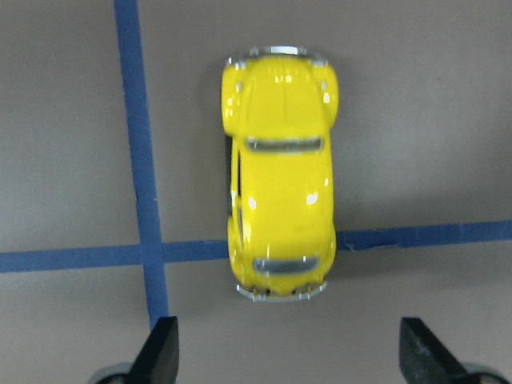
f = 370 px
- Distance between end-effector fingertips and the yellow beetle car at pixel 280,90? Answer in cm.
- 9.9 cm
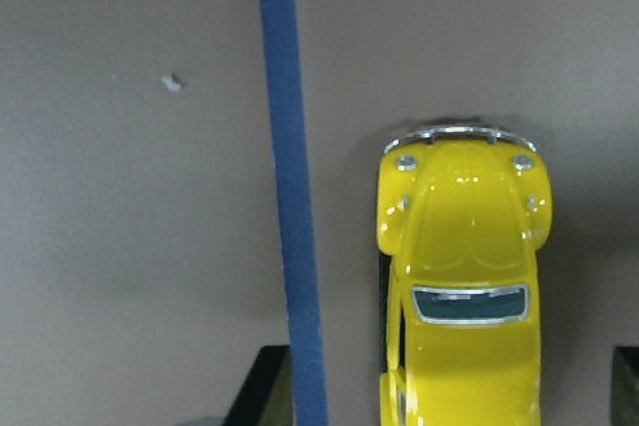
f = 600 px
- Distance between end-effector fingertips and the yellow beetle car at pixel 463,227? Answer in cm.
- 3.9 cm
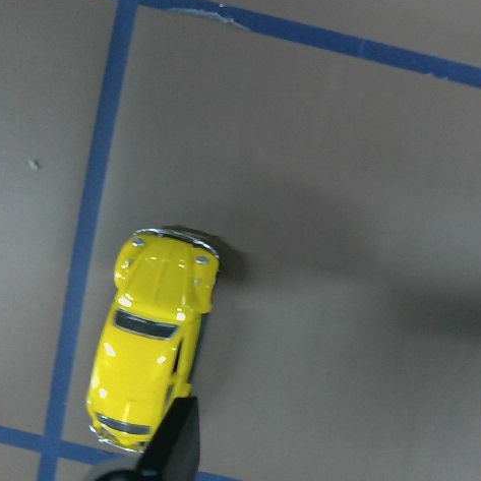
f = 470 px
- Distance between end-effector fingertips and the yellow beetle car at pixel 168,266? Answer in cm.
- 10.5 cm
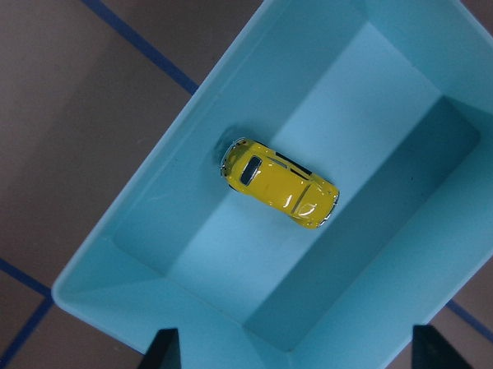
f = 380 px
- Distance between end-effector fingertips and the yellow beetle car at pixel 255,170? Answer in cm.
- 17.6 cm
